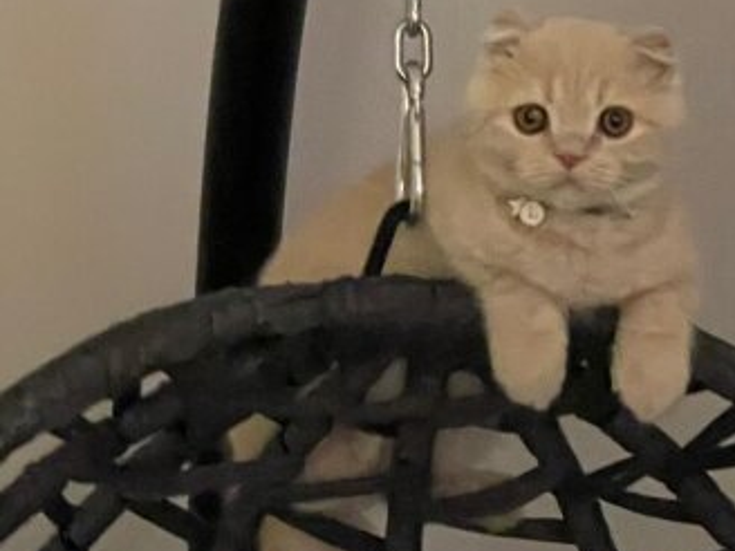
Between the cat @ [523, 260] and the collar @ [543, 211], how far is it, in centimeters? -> About 2.4 centimeters apart.
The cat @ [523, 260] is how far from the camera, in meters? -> 1.079 meters, roughly.
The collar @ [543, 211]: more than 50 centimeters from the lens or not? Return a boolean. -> true
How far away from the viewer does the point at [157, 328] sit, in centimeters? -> 100.6 centimeters, roughly.
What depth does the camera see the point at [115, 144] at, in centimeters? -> Approximately 144.5 centimeters.
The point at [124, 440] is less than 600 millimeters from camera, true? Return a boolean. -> false
